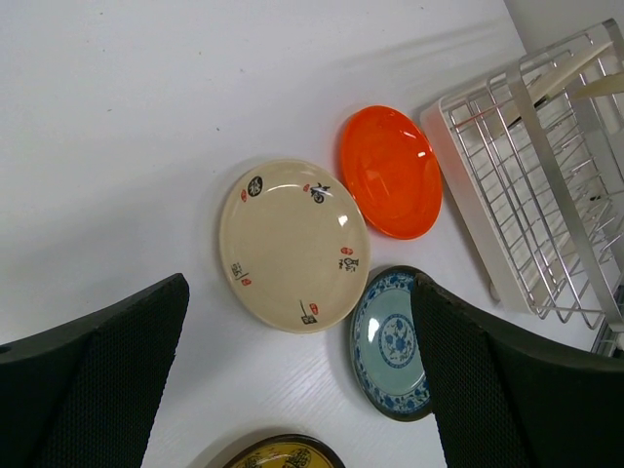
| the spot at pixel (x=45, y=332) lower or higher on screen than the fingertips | Lower |
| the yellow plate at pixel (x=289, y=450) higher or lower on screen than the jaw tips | Lower |
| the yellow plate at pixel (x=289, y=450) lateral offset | Left by 12 mm |
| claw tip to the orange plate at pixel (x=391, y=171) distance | 306 mm |
